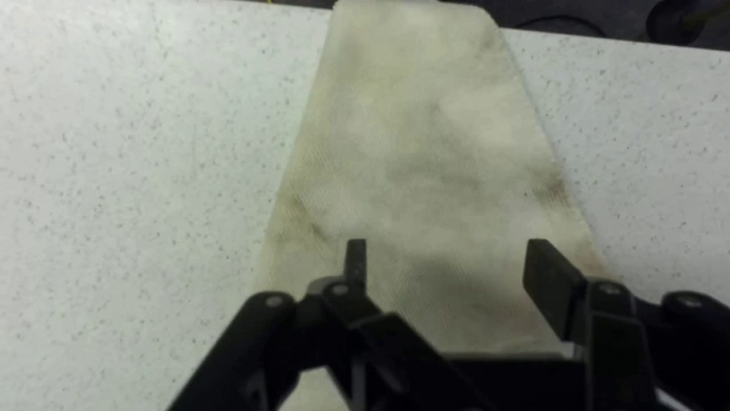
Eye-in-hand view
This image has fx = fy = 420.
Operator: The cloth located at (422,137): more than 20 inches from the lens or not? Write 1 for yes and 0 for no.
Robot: 0
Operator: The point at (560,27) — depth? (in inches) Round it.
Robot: About 42 inches
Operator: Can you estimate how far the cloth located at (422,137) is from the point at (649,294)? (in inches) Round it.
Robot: About 7 inches
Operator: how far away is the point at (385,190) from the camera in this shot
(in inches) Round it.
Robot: About 9 inches
